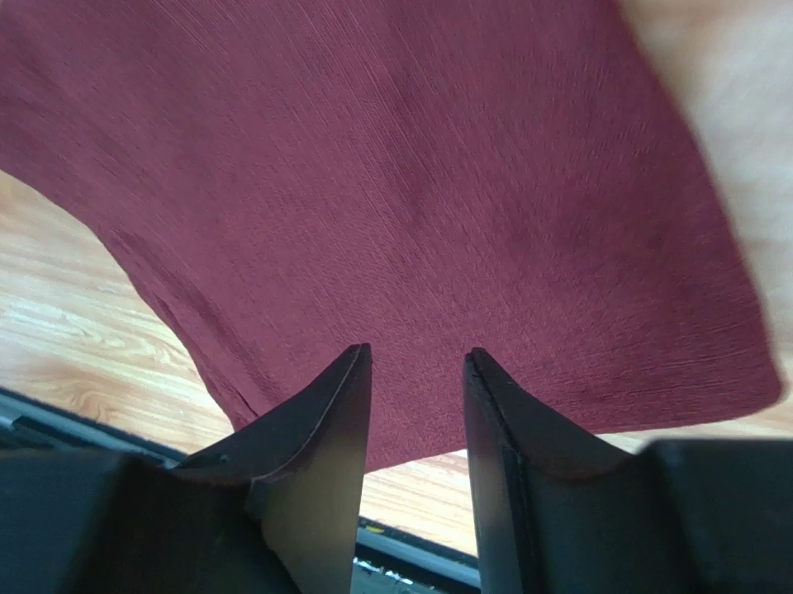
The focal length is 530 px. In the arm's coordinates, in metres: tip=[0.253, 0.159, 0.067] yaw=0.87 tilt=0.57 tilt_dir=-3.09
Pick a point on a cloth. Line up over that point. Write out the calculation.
Cloth: pixel (396, 174)
Spot straight below the gripper: (477, 276)
Error right in the picture ≈ -0.031 m
Error up in the picture ≈ 0.035 m
Picture right, in the arm's axes = (cos(yaw), sin(yaw)) = (cos(0.87), sin(0.87)) = (0.645, 0.764)
Picture up, in the arm's axes = (-sin(yaw), cos(yaw)) = (-0.764, 0.645)
Move = error right × picture right + error up × picture up = -0.031 × (0.645, 0.764) + 0.035 × (-0.764, 0.645) = (-0.047, -0.001) m
New position = tip + move = (0.253, 0.159) + (-0.047, -0.001) = (0.206, 0.158) m
Length of the move = √((-0.047)² + (-0.001)²) = 0.047 m
Lined up already (within 0.02 m)? 0.047 ≥ 0.02, so no
